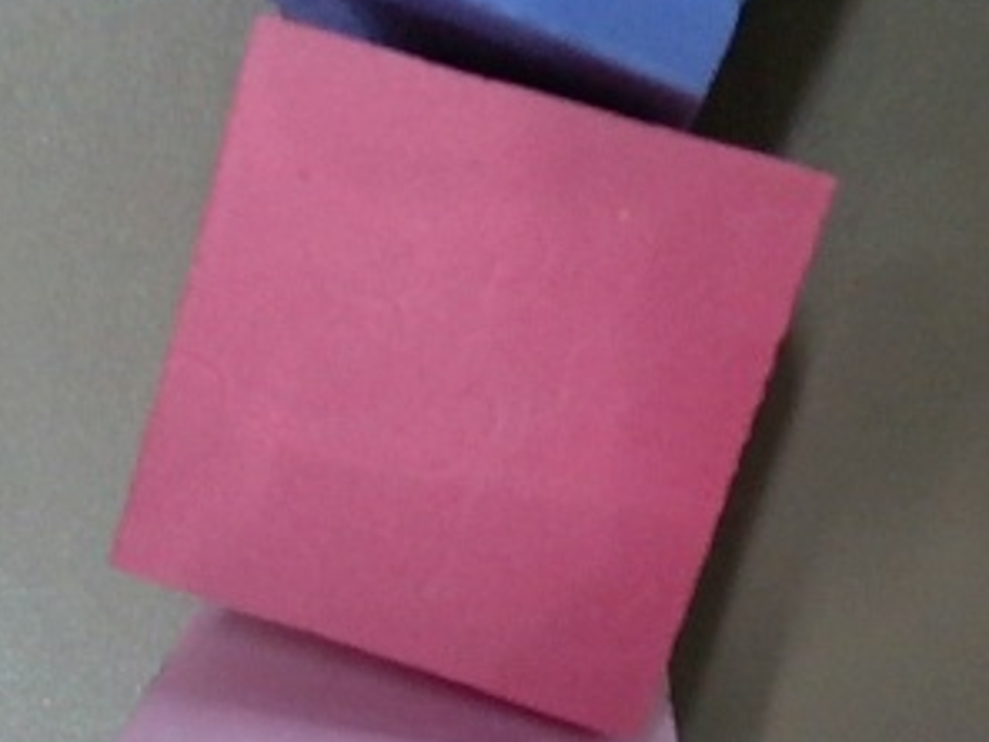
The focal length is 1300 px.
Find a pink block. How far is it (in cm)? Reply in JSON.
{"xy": [482, 319], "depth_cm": 13.1}
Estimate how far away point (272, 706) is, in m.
0.145
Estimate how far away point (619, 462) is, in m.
0.132
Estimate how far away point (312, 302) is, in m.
0.132
